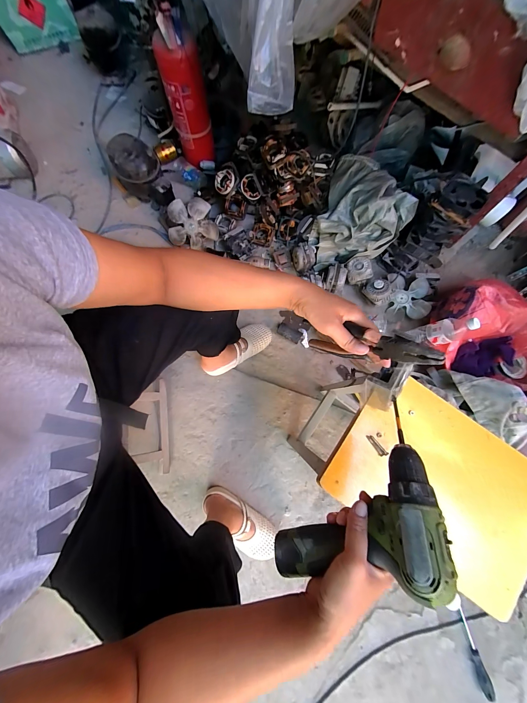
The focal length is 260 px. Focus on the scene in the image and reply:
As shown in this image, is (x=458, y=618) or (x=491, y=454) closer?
(x=491, y=454)

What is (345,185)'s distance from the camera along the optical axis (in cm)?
83.2

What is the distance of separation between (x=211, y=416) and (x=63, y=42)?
69.84 inches

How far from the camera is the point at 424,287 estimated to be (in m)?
0.903

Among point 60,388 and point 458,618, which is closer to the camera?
point 60,388

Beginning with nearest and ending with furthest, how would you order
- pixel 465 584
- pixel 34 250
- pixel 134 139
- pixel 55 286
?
pixel 34 250
pixel 55 286
pixel 465 584
pixel 134 139

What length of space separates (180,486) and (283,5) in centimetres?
113.2

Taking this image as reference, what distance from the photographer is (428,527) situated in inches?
10.15

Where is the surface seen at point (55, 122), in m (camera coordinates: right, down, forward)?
(-0.890, -0.983, 1.114)

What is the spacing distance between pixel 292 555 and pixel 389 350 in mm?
278

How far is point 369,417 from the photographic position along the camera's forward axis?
0.424 m

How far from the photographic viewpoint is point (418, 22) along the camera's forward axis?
1.394ft

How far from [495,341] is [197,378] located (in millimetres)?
986

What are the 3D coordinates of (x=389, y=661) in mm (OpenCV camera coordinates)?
(334, 818, 686)

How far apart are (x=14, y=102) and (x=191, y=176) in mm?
867

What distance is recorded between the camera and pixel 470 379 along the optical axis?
2.471ft

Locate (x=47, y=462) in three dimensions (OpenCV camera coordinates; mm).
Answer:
(-196, 100, 235)

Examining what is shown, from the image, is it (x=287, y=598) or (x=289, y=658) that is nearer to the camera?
(x=289, y=658)

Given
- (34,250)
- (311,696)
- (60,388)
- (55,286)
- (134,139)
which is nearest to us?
(34,250)

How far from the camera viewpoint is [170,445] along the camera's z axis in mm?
818

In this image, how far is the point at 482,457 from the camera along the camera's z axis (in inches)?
16.70

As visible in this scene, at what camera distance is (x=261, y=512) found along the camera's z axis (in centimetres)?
77.2

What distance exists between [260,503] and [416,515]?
0.615 m
